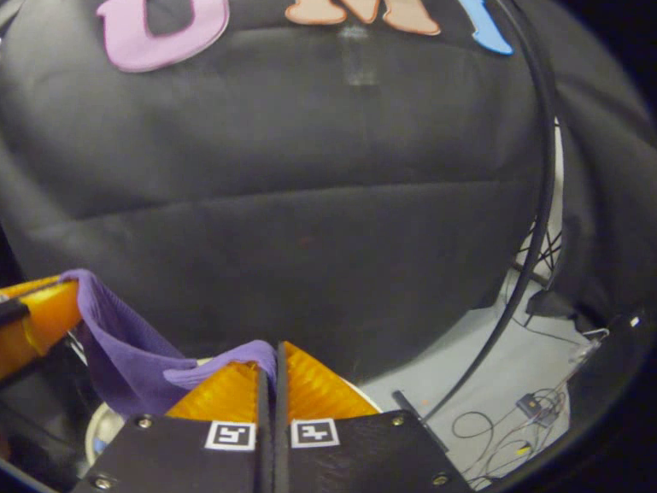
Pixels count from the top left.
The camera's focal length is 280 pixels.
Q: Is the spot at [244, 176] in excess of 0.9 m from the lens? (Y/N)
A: N
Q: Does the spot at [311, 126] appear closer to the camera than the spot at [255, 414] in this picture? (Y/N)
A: N
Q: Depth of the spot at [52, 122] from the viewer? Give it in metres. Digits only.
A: 0.263
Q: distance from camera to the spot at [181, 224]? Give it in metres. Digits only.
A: 0.425
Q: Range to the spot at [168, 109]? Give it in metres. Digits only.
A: 0.342
